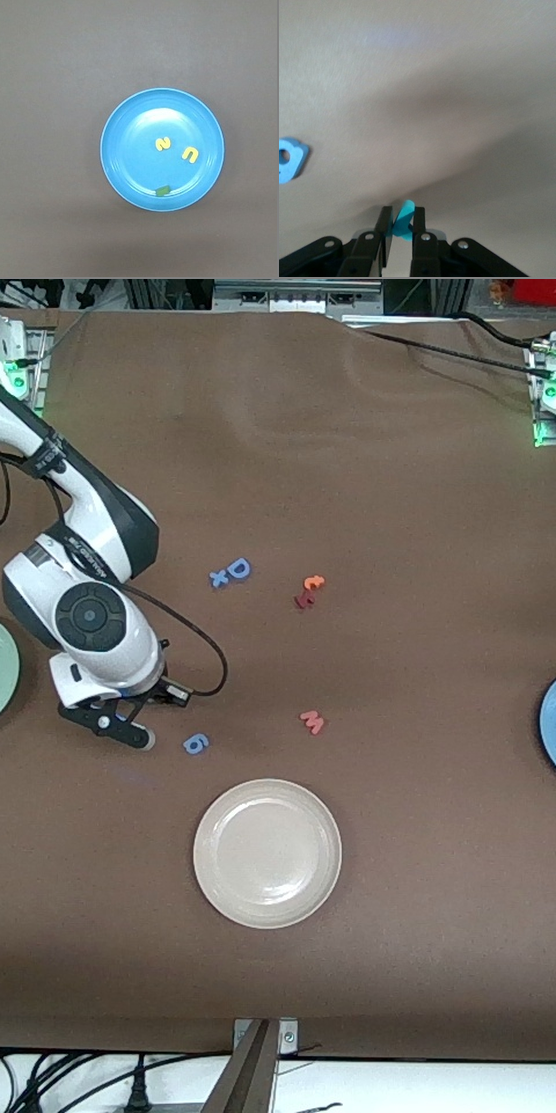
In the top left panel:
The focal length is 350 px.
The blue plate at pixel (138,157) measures one hundred ninety-nine millimetres across.
